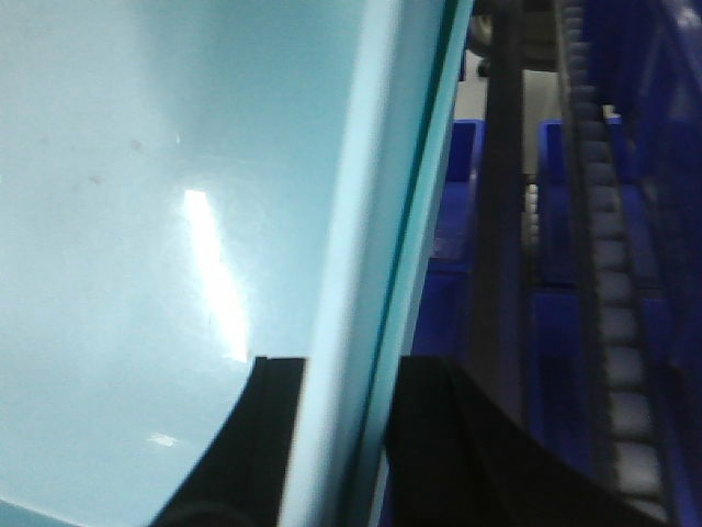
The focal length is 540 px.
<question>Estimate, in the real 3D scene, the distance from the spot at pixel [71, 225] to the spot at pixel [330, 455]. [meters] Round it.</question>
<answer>0.16 m</answer>
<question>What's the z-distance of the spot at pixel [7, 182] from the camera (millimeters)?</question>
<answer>212 mm</answer>
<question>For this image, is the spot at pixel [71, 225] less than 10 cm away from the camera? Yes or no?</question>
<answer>No</answer>
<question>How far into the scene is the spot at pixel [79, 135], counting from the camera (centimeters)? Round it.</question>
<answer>21 cm</answer>
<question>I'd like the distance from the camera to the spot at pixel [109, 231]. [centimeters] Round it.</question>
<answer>20 cm</answer>
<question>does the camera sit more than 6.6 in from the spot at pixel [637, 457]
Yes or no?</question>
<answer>Yes</answer>
